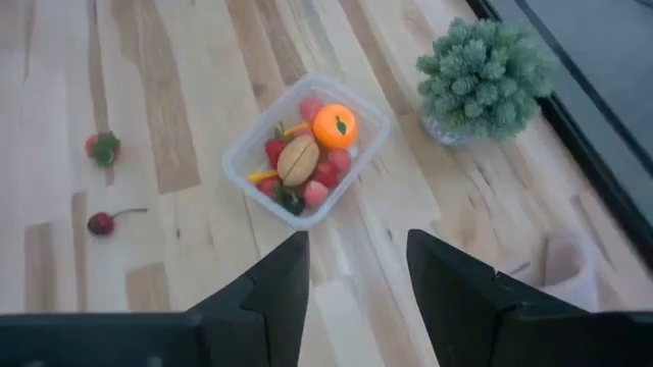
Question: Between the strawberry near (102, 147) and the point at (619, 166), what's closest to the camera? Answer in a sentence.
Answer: Weighing the strawberry near (102, 147) against the point at (619, 166) for camera distance, the nearer is the strawberry near (102, 147).

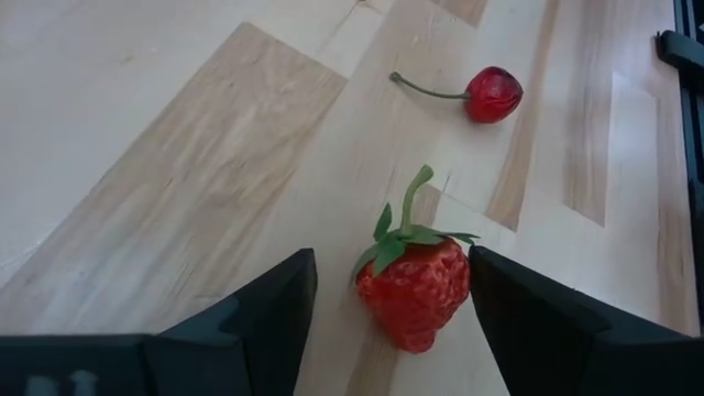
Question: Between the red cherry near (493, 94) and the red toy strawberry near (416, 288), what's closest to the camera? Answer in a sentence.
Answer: Weighing the red cherry near (493, 94) against the red toy strawberry near (416, 288) for camera distance, the nearer is the red toy strawberry.

